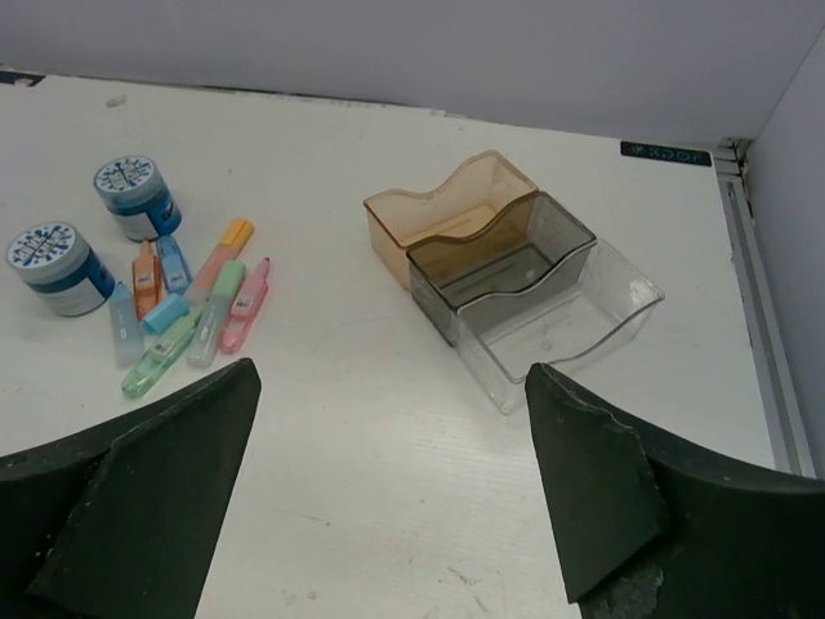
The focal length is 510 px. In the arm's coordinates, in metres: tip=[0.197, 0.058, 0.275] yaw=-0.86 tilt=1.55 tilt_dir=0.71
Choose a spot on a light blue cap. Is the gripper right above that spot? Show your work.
Light blue cap: at (173, 306)
Going straight down, the gripper lands at: (418, 568)
Gap right in the picture ≈ -0.237 m
Gap up in the picture ≈ 0.227 m
Picture right, in the arm's axes = (cos(yaw), sin(yaw)) = (cos(-0.86), sin(-0.86)) = (0.652, -0.758)
Picture up, in the arm's axes = (-sin(yaw), cos(yaw)) = (0.758, 0.652)
Move = gap right · picture right + gap up · picture up = -0.237 · (0.652, -0.758) + 0.227 · (0.758, 0.652) = (0.018, 0.328) m
Target = tip + move = (0.197, 0.058) + (0.018, 0.328) = (0.215, 0.386) m
Distance to move = √(0.018² + 0.328²) = 0.328 m
Lined up (within 0.02 m)? 0.328 ≥ 0.02, so no
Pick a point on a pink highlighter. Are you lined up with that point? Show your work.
Pink highlighter: at (250, 297)
Going straight down, the gripper lands at: (418, 568)
Gap right in the picture ≈ -0.164 m
Gap up in the picture ≈ 0.240 m
Picture right, in the arm's axes = (cos(yaw), sin(yaw)) = (cos(-0.86), sin(-0.86)) = (0.652, -0.758)
Picture up, in the arm's axes = (-sin(yaw), cos(yaw)) = (0.758, 0.652)
Move = gap right · picture right + gap up · picture up = -0.164 · (0.652, -0.758) + 0.240 · (0.758, 0.652) = (0.075, 0.281) m
Target = tip + move = (0.197, 0.058) + (0.075, 0.281) = (0.272, 0.339) m
Distance to move = √(0.075² + 0.281²) = 0.291 m
Lined up (within 0.02 m)? 0.291 ≥ 0.02, so no
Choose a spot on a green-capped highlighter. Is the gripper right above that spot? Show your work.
Green-capped highlighter: at (175, 338)
Going straight down, the gripper lands at: (418, 568)
Gap right in the picture ≈ -0.227 m
Gap up in the picture ≈ 0.193 m
Picture right, in the arm's axes = (cos(yaw), sin(yaw)) = (cos(-0.86), sin(-0.86)) = (0.652, -0.758)
Picture up, in the arm's axes = (-sin(yaw), cos(yaw)) = (0.758, 0.652)
Move = gap right · picture right + gap up · picture up = -0.227 · (0.652, -0.758) + 0.193 · (0.758, 0.652) = (-0.002, 0.298) m
Target = tip + move = (0.197, 0.058) + (-0.002, 0.298) = (0.195, 0.356) m
Distance to move = √((-0.002)² + 0.298²) = 0.298 m
Lined up (within 0.02 m)? 0.298 ≥ 0.02, so no
